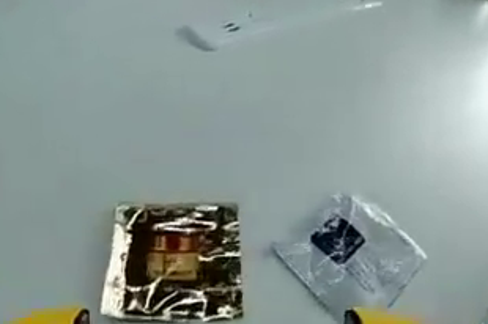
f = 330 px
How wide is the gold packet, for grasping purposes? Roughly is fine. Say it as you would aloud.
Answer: Six centimetres
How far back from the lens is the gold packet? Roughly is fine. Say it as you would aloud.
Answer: Fifteen centimetres
